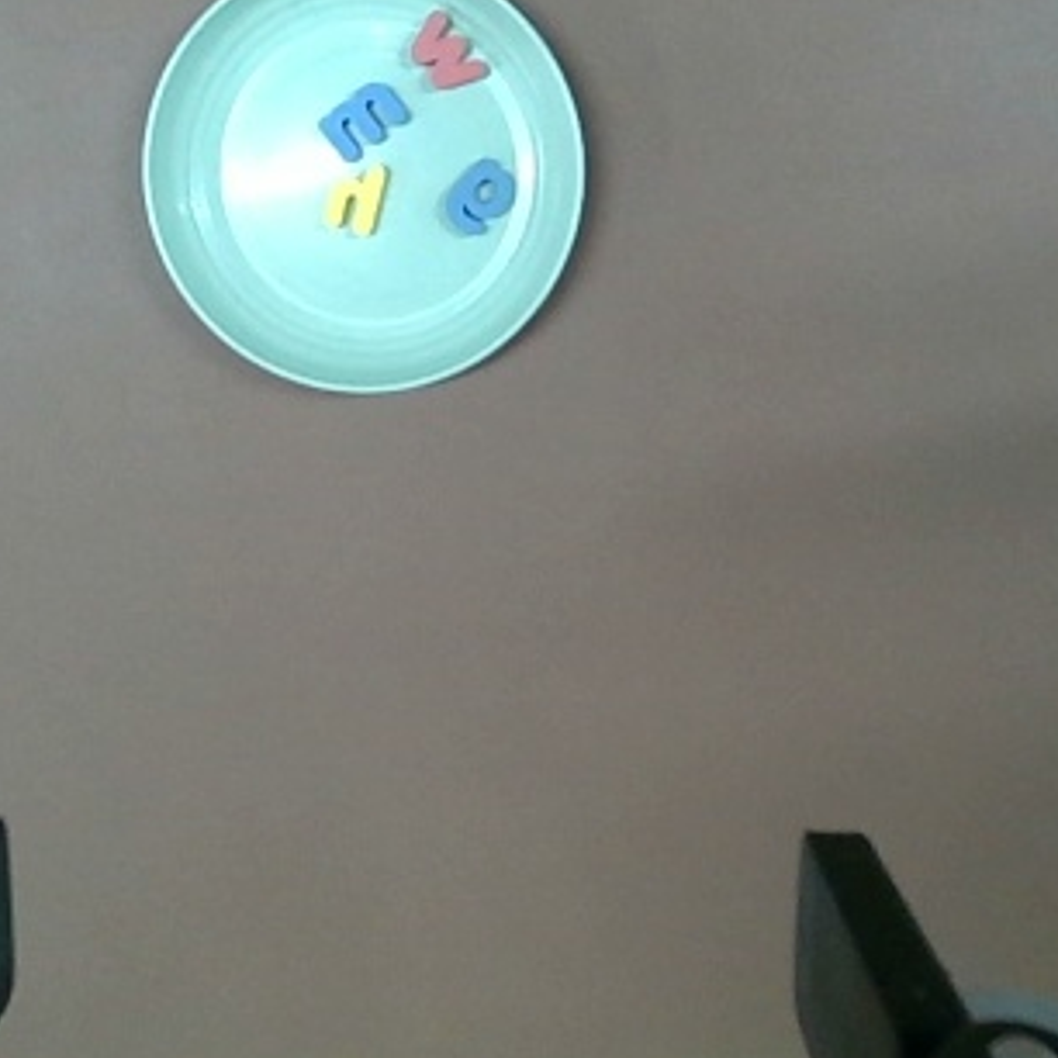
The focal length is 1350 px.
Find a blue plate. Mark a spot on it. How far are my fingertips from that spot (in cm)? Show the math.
Where the fingertips would meet: pixel (407, 898), depth ≈ 16.4 cm
Blue plate: pixel (361, 143), depth ≈ 62.4 cm
Ahead = object depth - fingertip depth = 62.4 - 16.4 = 46.0 cm
Right of the fingertips ≈ -5.0 cm
Down from the fingertips ≈ -17.8 cm
Total distance = √(ahead² + right² + down²) = √(46.0² + (-5.0)² + (-17.8)²) = 49.6 cm
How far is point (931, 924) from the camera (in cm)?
67.5
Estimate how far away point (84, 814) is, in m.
0.677
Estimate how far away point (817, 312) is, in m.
0.636
